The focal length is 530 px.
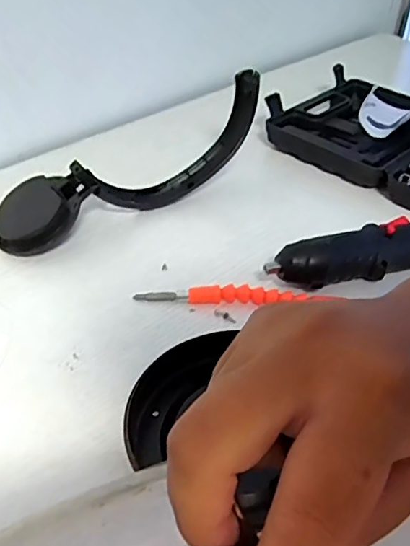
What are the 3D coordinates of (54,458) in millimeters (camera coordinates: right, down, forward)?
(-103, 127, 355)

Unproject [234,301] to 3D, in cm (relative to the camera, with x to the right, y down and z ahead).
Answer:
(2.7, 2.6, 46.2)

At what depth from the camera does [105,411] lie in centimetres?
38.2

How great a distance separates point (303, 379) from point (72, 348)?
0.333 meters

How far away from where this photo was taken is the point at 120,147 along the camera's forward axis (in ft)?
2.323

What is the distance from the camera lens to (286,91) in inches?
37.16

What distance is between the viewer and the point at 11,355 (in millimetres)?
427

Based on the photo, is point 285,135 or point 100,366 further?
point 285,135

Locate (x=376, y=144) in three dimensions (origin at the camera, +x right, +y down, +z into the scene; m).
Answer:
(0.219, -0.161, 0.677)

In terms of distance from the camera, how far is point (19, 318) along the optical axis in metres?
0.460

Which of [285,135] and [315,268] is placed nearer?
[315,268]

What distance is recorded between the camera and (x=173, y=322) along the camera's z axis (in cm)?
45.1

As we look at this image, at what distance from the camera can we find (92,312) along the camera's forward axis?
18.38 inches

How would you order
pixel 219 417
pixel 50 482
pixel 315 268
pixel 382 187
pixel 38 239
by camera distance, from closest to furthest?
1. pixel 219 417
2. pixel 50 482
3. pixel 315 268
4. pixel 38 239
5. pixel 382 187

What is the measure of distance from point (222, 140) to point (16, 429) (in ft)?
1.220

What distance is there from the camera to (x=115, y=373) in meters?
0.409

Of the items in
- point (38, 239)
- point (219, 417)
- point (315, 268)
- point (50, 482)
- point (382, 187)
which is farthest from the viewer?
point (382, 187)

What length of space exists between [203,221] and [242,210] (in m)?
0.059

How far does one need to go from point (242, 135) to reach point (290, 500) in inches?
19.70

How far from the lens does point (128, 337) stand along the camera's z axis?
0.440m

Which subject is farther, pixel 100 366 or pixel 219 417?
pixel 100 366

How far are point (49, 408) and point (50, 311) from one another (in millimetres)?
105

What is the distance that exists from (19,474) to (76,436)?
0.044m
